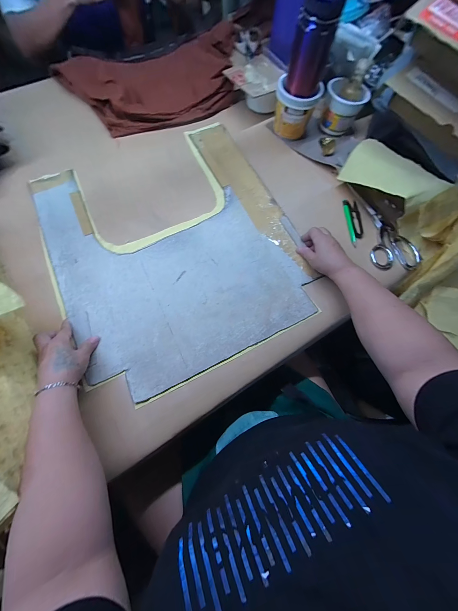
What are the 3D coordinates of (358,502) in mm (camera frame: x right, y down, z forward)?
(94, 143, 171)

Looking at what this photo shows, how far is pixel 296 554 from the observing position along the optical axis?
0.545 feet

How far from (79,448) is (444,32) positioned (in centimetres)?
71.5

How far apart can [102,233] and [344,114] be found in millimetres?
583

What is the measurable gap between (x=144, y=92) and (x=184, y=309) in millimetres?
576

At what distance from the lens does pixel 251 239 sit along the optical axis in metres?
0.48

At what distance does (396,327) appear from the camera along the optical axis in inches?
12.56

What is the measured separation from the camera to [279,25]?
1.713 feet

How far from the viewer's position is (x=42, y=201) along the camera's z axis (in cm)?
47.9

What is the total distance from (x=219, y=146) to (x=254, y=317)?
1.392 feet

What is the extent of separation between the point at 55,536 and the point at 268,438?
223mm

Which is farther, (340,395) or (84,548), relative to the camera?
(340,395)

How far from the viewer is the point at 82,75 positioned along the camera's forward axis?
1.907 feet

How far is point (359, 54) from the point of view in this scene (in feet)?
1.57

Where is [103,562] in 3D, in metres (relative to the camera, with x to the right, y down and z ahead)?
(-0.119, 0.242, 0.222)

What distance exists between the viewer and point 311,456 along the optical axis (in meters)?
0.21

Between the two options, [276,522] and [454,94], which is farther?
[454,94]

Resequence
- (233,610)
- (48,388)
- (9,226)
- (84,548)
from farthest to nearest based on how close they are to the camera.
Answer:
1. (9,226)
2. (48,388)
3. (84,548)
4. (233,610)

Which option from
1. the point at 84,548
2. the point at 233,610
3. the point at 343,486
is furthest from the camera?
the point at 84,548

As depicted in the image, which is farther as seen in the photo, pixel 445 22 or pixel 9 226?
pixel 9 226

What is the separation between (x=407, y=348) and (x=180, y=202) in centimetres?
48.1

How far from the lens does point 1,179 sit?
0.50 metres

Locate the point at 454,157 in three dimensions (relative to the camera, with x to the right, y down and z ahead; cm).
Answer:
(37.6, -24.6, 39.2)
